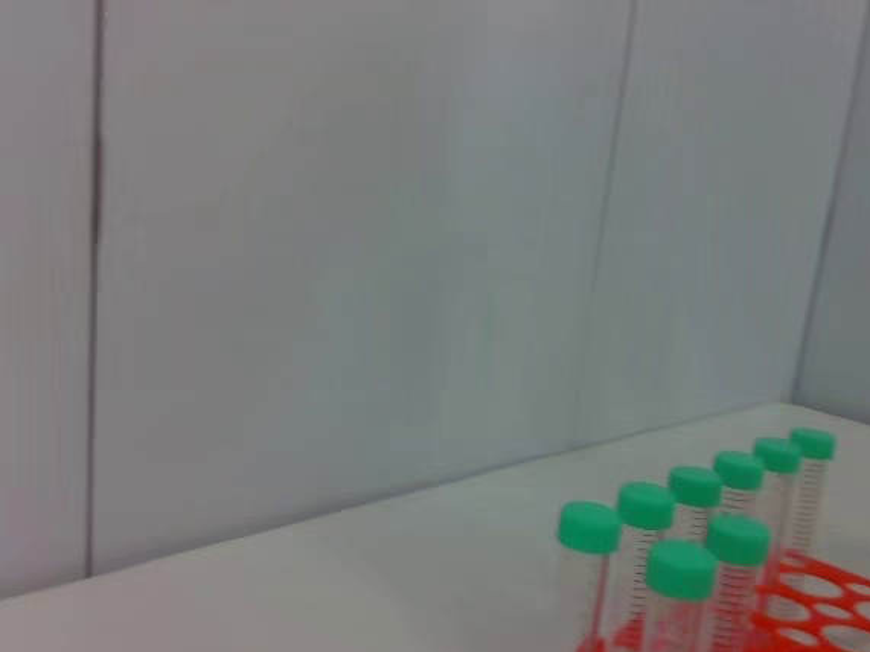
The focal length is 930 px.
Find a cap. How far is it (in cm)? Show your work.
Location: (681, 567)
Opposite edges: (647, 564), (713, 574)
Size in the image = √((713 − 647)² + (574 − 564)²) = 67 px
Physical size ≈ 2.0 cm
Distance = focal length × physical size ÷ size in the image = 930 × 2.0 ÷ 67 = 27.8 cm
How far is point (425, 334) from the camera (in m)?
0.613
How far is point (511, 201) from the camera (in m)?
0.634
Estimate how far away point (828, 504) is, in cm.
70.8
